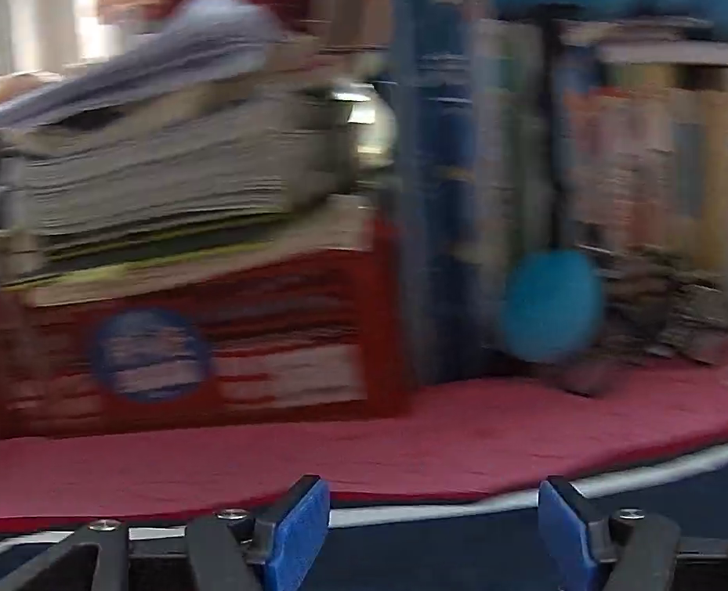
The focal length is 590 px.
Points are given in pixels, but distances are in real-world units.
line length pixel (x=201, y=232) to pixel (x=342, y=216): 8.1 cm
pixel (x=342, y=216) camera depth: 28.7 cm
depth offset pixel (x=699, y=366) relative to pixel (x=201, y=232): 7.2 cm
pixel (x=699, y=366) to pixel (x=620, y=351) straight line: 6.3 cm
pixel (x=620, y=351) depth (from camera): 40.1 cm
pixel (x=316, y=289) distance from pixel (x=630, y=361): 23.3 cm
pixel (x=378, y=266) camera range: 37.1 cm
pixel (x=630, y=361) depth estimate: 40.1 cm
